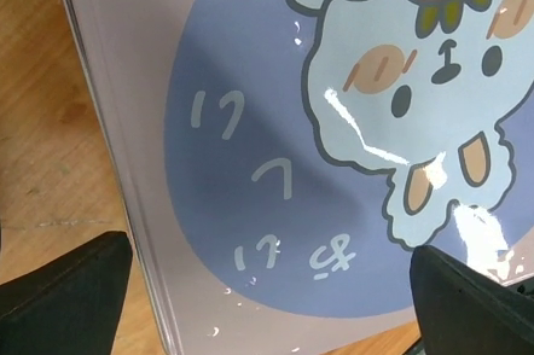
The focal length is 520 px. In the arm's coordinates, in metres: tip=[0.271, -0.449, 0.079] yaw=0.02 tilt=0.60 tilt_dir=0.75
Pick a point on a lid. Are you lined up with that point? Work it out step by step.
Lid: pixel (365, 94)
Going straight down, the gripper lands at: (263, 241)
Gap right in the image ≈ 0.027 m
Gap up in the image ≈ 0.042 m
Image right, in the arm's axes = (cos(yaw), sin(yaw)) = (cos(0.02), sin(0.02)) = (1.000, 0.020)
Image up, in the arm's axes = (-sin(yaw), cos(yaw)) = (-0.020, 1.000)
Move = gap right × image right + gap up × image up = 0.027 × (1.000, 0.020) + 0.042 × (-0.020, 1.000) = (0.026, 0.043) m
New position = tip + move = (0.271, -0.449) + (0.026, 0.043) = (0.297, -0.406) m
Distance to move = √(0.026² + 0.043²) = 0.050 m
Lined up (within 0.02 m)? 0.050 ≥ 0.02, so no
